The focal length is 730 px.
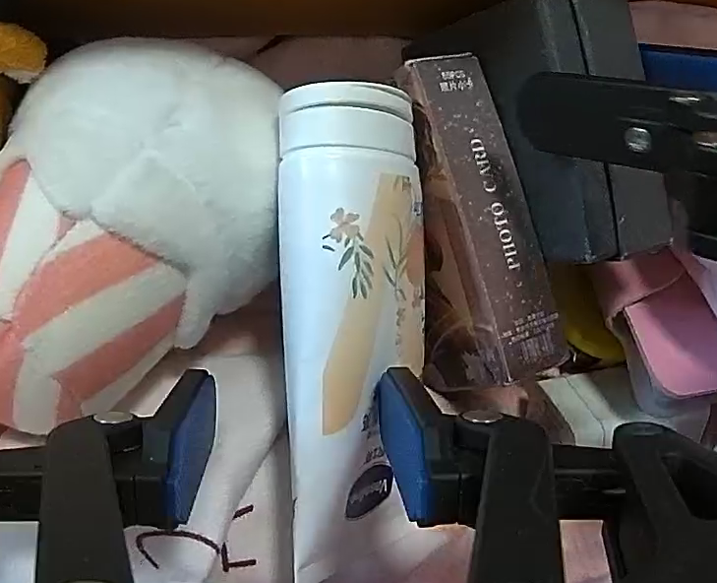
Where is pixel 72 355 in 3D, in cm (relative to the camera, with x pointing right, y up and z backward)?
(-5.8, -1.4, -14.2)

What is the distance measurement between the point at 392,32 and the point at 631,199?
0.100 m

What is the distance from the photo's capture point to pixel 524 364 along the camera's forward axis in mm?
185

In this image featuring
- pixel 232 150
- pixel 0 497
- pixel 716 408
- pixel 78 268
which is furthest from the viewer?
pixel 716 408

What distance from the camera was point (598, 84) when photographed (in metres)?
0.145

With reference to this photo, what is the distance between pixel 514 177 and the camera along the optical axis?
187 millimetres

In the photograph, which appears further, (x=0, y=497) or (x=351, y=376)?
(x=351, y=376)

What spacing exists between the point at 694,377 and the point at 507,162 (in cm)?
8.2

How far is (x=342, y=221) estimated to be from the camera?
0.159 m

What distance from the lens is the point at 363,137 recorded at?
0.529ft

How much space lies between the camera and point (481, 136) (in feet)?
0.607

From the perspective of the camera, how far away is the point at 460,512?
4.17 inches

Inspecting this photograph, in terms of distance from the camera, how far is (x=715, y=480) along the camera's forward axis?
84mm

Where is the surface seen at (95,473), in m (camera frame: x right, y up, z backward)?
(-0.032, -0.023, -0.086)

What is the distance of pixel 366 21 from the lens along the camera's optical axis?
0.221 m

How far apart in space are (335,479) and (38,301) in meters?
0.072

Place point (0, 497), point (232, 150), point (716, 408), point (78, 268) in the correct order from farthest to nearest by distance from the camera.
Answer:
point (716, 408)
point (232, 150)
point (78, 268)
point (0, 497)

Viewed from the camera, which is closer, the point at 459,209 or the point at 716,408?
the point at 459,209

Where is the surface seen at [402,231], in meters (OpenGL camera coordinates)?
(0.010, 0.013, -0.166)

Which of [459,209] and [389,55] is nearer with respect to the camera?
[459,209]

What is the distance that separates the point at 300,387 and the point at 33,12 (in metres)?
0.134

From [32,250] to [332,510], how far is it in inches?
3.29

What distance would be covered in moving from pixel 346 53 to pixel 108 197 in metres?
0.115
